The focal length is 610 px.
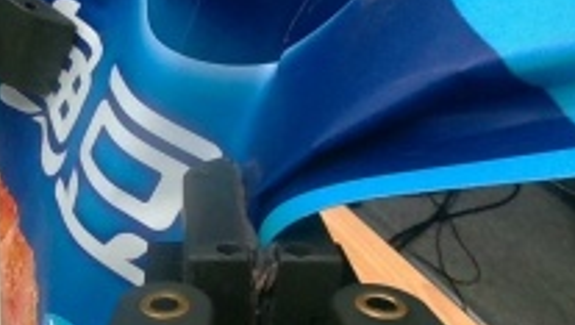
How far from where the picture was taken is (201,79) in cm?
11.6

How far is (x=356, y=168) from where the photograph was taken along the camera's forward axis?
0.092 m

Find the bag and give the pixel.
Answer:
[312,4]

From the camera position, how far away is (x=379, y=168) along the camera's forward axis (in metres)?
0.090

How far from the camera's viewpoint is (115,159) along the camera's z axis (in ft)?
0.432

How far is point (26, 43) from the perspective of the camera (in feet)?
0.441

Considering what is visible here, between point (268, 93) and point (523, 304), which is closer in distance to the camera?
point (268, 93)

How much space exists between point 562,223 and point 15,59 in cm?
187.5

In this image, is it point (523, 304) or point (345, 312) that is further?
point (523, 304)

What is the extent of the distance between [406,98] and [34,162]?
112mm

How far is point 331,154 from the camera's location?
94mm

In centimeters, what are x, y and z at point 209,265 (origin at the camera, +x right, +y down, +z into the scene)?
(-1.0, 1.3, 7.8)

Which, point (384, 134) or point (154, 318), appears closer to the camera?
point (154, 318)

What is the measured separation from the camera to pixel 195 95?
118 mm

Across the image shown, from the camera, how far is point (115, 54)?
13.0 cm

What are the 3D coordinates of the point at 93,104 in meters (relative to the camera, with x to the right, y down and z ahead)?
(-0.046, -0.014, 0.137)

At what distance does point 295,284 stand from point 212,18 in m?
0.053

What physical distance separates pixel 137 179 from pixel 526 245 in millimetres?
1704
